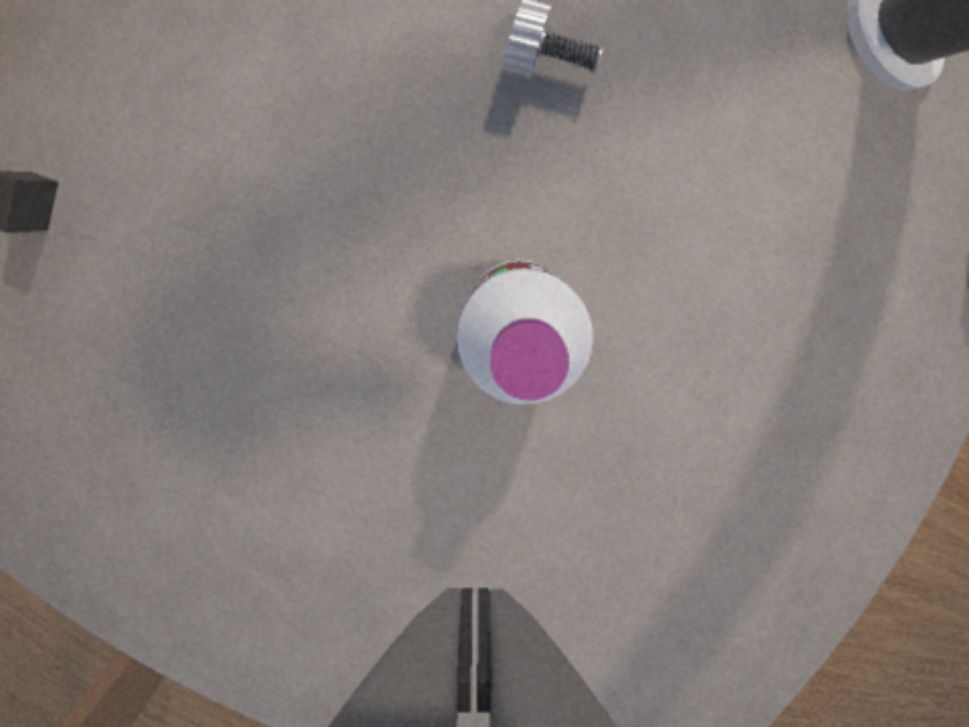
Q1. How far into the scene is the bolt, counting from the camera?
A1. 0.269 meters

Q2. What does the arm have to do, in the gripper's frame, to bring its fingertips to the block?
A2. Left by 0.347 meters; up by 0.139 meters; forward by 0.217 meters

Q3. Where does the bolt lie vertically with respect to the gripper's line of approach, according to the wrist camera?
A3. Up by 0.199 meters

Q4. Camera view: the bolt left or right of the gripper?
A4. Right

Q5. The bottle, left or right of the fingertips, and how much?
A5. Right by 0.019 meters

